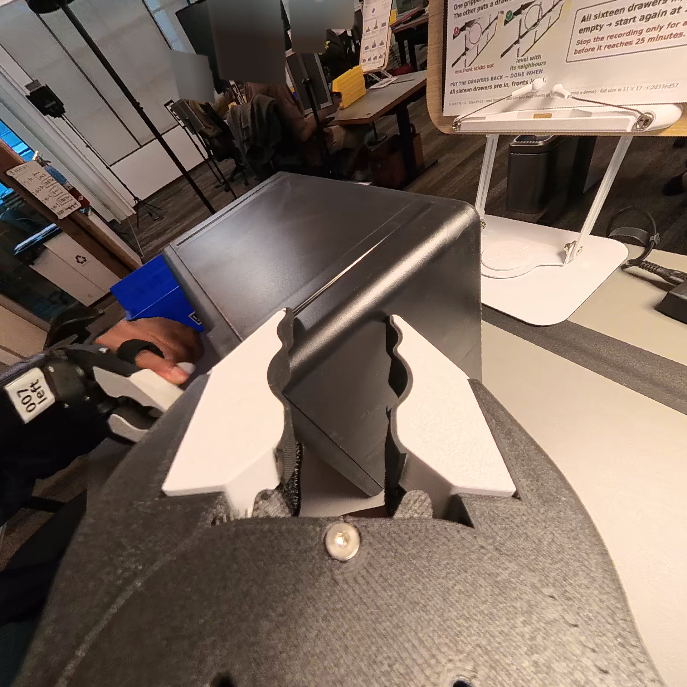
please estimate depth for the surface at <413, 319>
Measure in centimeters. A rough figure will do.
17cm
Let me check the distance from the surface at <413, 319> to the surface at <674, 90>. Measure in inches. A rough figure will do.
11in
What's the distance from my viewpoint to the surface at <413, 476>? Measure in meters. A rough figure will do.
0.07m
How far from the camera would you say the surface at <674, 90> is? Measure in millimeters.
225mm
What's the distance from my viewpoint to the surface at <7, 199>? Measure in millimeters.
3878mm
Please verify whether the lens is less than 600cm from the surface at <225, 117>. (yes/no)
yes
